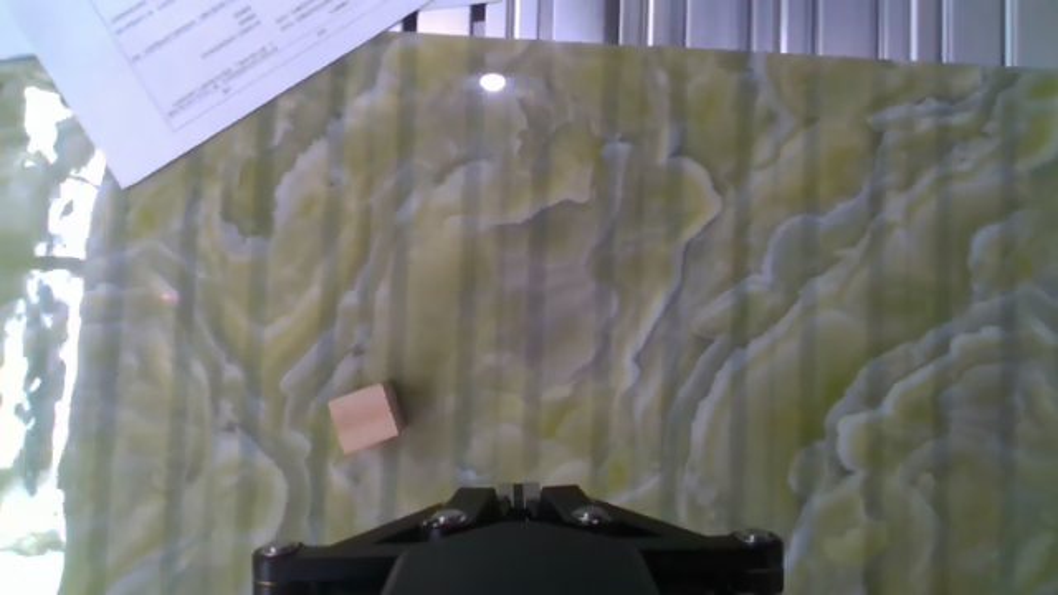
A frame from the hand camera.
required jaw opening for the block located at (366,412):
3.4 cm
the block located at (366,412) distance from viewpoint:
39.9 cm
